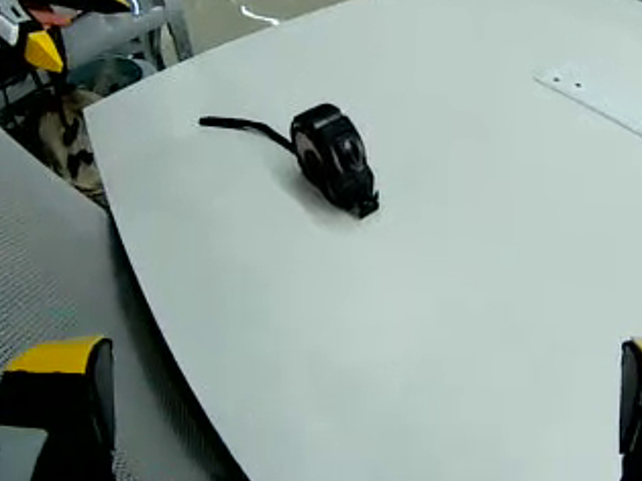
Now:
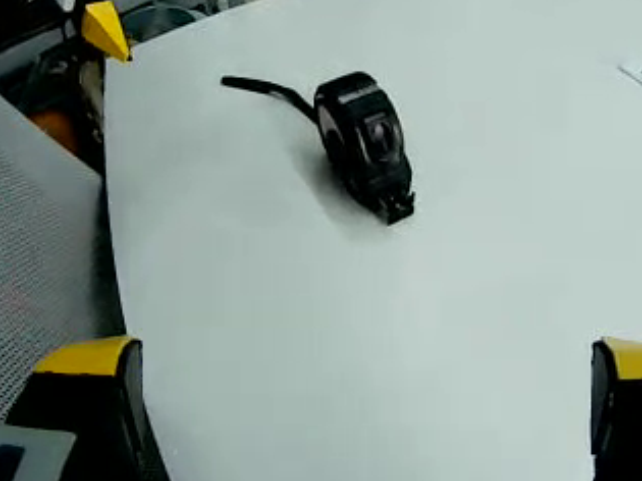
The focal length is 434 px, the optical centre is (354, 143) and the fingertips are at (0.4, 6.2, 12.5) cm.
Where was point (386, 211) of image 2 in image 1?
[357, 208]
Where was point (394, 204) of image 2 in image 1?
[363, 202]
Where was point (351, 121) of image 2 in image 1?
[326, 141]
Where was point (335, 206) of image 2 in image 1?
[315, 210]
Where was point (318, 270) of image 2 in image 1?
[312, 259]
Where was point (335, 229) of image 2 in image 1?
[318, 228]
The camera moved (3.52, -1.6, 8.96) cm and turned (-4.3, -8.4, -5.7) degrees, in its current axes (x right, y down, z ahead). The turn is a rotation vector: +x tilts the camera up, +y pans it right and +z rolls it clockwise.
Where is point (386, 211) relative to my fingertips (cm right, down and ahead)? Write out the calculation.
Match in image 1: (357, 208)
Lens distortion: small
Without the rotation = (357, 208) rotated by (4.3, 8.4, 5.7) degrees = (416, 179)
Parallax in y = 179 − 211 = -32 px
Pixels from centre = 179 − 143 = 36 px
Depth = (focal length × move down − pixels from centre × move ahead) ÷ parallax = (434 × (-1.6) − 36 × 8.96) ÷ (-32) = (-694.4 − 322.56) ÷ (-32) = -1016.96 ÷ (-32) = 31.8 cm
Right of the camera = (x − centre x) × depth ÷ focal length = (386 − 354) × 31.8 ÷ 434 = 2.3 cm
Down from the camera = (y − centre y) × depth ÷ focal length = (211 − 143) × 31.8 ÷ 434 = 5.0 cm
From the fingertips = (right, down, depth) − fingertips = (2.3, 5.0, 31.8) − (0.4, 6.2, 12.5) = (1.9, -1.2, 19.3) cm
Between the fingers? no
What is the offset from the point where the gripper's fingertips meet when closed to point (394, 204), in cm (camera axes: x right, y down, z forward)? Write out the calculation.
Match in image 1: (363, 202)
Lens distortion: small
Without the rotation = (363, 202) rotated by (4.3, 8.4, 5.7) degrees = (423, 173)
Parallax in y = 173 − 204 = -31 px
Pixels from centre = 173 − 143 = 30 px
Depth = (focal length × move down − pixels from centre × move ahead) ÷ parallax = (434 × (-1.6) − 30 × 8.96) ÷ (-31) = (-694.4 − 268.8) ÷ (-31) = -963.2 ÷ (-31) = 31.1 cm
Right of the camera = (x − centre x) × depth ÷ focal length = (394 − 354) × 31.1 ÷ 434 = 2.9 cm
Down from the camera = (y − centre y) × depth ÷ focal length = (204 − 143) × 31.1 ÷ 434 = 4.4 cm
From the fingertips = (right, down, depth) − fingertips = (2.9, 4.4, 31.1) − (0.4, 6.2, 12.5) = (2.5, -1.8, 18.6) cm
Between the fingers? no
